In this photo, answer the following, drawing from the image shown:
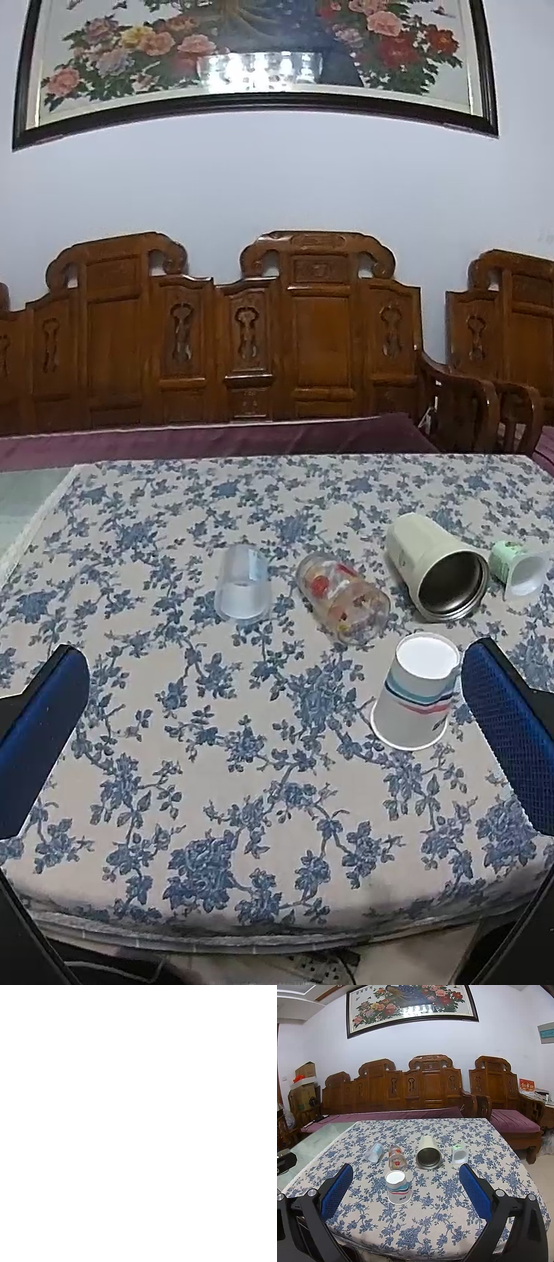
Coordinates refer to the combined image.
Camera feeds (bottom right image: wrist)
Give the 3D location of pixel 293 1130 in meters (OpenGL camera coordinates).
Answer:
(-1.801, -0.086, -1.305)

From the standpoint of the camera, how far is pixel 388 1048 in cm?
147.9

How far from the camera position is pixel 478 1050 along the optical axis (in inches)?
51.88

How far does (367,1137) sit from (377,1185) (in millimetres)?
392

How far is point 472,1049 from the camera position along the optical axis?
1329 millimetres

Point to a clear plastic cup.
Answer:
(375,1153)

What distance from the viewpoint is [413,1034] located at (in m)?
1.38

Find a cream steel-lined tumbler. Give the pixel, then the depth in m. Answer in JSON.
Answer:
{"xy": [428, 1155], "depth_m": 0.469}

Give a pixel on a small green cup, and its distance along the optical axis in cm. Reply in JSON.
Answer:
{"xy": [459, 1154], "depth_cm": 45.5}

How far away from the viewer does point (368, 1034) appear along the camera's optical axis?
1.43 metres

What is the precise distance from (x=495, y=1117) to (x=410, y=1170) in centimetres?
99.8

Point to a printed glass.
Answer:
(397,1160)

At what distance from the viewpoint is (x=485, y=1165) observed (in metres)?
0.43

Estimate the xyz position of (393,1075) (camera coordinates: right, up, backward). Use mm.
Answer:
(-270, 607, -1561)

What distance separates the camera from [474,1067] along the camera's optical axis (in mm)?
1405

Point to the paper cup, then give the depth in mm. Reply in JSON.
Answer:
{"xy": [398, 1188], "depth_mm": 302}

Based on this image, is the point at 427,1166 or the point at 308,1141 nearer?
the point at 427,1166

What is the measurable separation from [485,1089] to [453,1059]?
1.708ft

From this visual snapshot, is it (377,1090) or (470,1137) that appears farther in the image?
(377,1090)

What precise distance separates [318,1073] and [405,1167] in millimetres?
2344

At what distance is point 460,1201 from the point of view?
1.020 ft

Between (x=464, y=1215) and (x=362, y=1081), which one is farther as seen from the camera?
(x=362, y=1081)
